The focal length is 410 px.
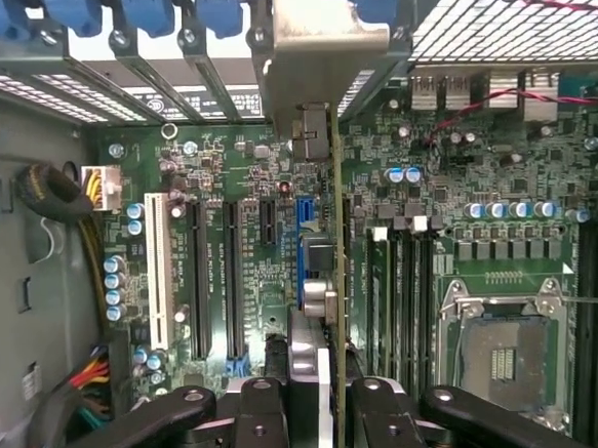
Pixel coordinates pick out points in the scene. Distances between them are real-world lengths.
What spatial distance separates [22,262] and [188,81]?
0.348 feet

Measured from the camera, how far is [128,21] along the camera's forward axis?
10.7 centimetres

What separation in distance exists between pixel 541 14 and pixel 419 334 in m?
0.17

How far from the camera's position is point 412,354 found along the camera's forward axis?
236mm

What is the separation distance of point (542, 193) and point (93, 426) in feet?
0.91

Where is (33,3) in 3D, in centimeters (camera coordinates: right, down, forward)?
(-7.4, -6.2, 11.0)

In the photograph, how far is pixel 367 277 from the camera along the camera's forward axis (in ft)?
0.76

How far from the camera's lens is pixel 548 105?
0.663 feet

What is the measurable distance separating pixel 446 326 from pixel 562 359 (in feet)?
0.24

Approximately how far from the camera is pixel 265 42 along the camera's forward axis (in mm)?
119

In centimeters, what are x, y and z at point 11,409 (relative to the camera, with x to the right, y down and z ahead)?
(-11.7, 7.6, 15.9)

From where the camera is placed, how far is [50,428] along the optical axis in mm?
166

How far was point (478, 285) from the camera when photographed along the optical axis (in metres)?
0.24

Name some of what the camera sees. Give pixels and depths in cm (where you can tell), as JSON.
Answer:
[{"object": "motherboard", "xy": [237, 180], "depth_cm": 22.7}, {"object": "gpu", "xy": [336, 285]}]

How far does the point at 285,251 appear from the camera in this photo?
0.756 ft

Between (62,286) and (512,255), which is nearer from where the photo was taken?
(62,286)

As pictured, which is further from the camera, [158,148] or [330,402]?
[158,148]

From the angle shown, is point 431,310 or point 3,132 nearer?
point 3,132
